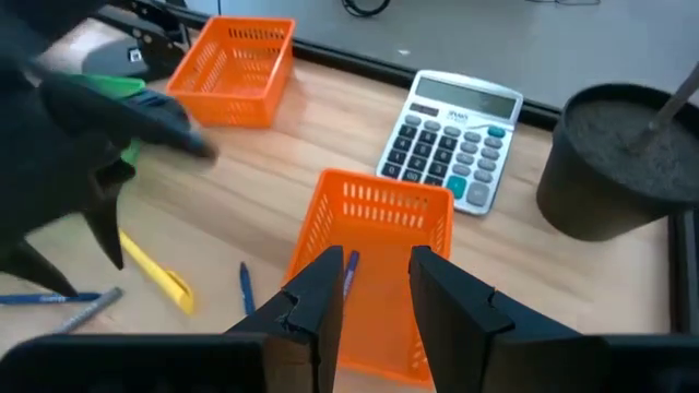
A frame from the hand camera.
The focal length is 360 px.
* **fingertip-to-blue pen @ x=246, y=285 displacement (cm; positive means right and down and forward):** [-9.8, +12.2, +16.6]
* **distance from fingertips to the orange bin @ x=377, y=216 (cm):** 22.5
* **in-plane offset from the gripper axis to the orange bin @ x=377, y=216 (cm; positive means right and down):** [+1.7, +7.6]
